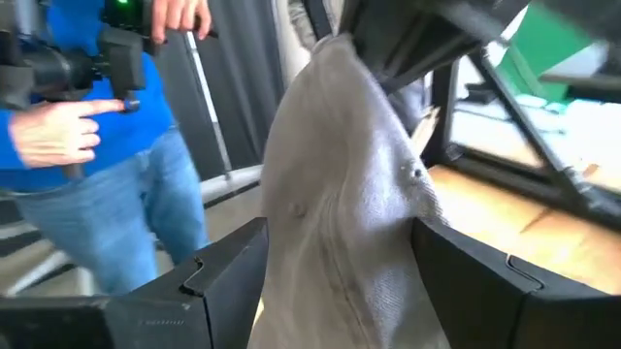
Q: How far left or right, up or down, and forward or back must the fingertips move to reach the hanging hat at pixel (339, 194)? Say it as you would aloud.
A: Left by zero centimetres, then up by one centimetre, then forward by one centimetre.
